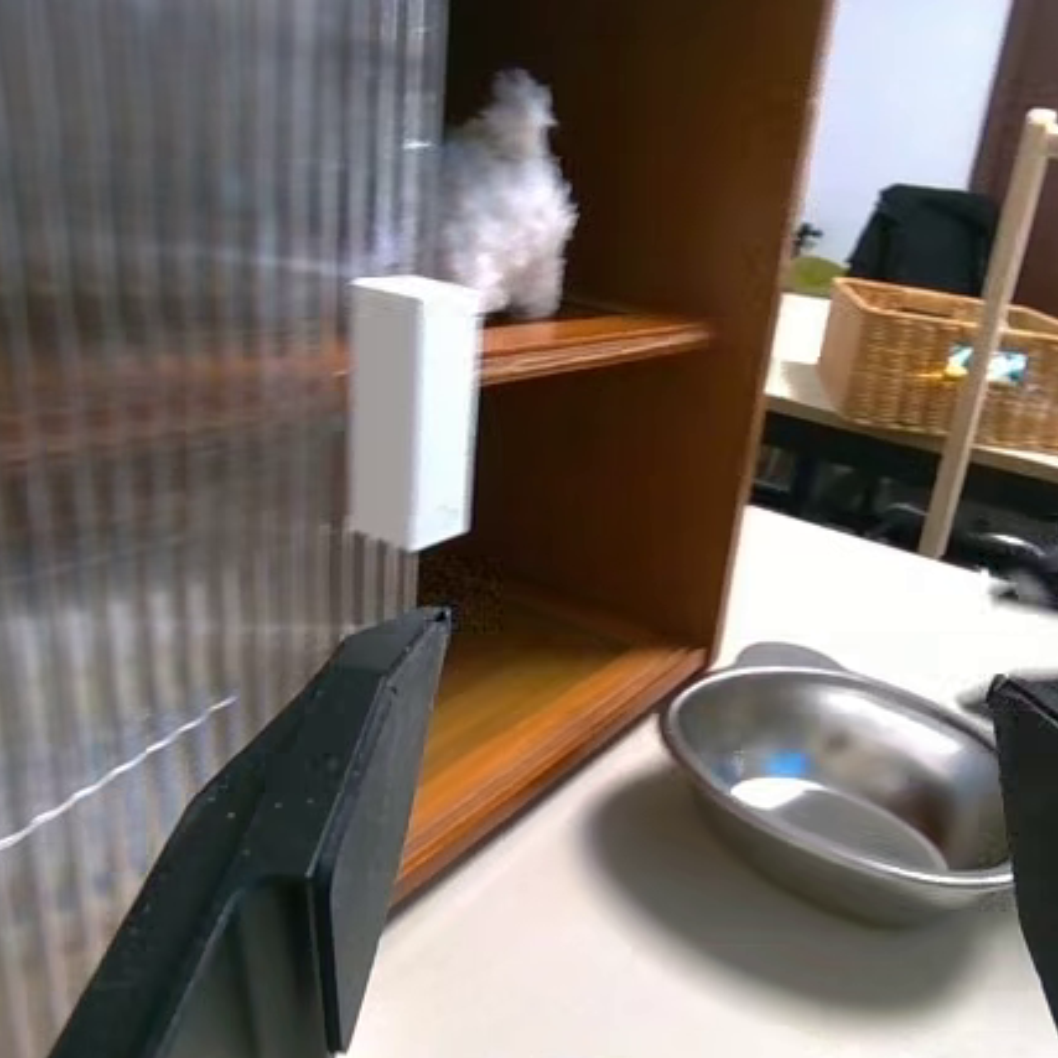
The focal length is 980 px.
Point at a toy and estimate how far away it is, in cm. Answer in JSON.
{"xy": [509, 211], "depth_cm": 31.4}
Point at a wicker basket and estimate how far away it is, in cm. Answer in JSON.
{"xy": [890, 345], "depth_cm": 111.7}
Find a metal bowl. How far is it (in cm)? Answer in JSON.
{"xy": [856, 791], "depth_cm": 42.1}
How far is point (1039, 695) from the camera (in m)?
0.10
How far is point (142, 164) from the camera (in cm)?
16.9
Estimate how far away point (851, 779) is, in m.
0.43
